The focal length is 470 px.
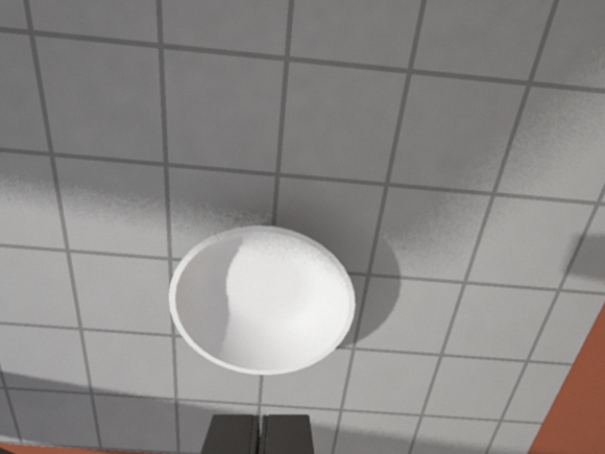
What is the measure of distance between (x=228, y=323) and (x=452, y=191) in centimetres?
13.6

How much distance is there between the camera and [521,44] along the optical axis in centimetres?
19.5

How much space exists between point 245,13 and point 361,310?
0.16 meters

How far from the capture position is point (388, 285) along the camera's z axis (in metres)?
0.25

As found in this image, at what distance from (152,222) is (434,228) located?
5.62 inches

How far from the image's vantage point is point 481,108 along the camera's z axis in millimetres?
208

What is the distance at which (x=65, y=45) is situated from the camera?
7.65 inches

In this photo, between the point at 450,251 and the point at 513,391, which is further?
the point at 513,391

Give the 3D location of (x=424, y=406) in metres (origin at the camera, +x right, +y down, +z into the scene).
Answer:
(0.078, 0.116, 0.299)

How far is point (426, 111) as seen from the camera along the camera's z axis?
0.21m

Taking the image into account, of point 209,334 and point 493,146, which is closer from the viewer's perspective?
point 493,146

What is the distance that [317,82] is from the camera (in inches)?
7.97

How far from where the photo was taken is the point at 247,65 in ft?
0.65

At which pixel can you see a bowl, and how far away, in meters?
(262, 300), 0.253 meters

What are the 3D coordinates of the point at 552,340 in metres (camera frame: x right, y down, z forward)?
(0.147, 0.067, 0.273)

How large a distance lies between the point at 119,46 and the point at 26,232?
0.11 metres

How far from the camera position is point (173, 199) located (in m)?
0.23
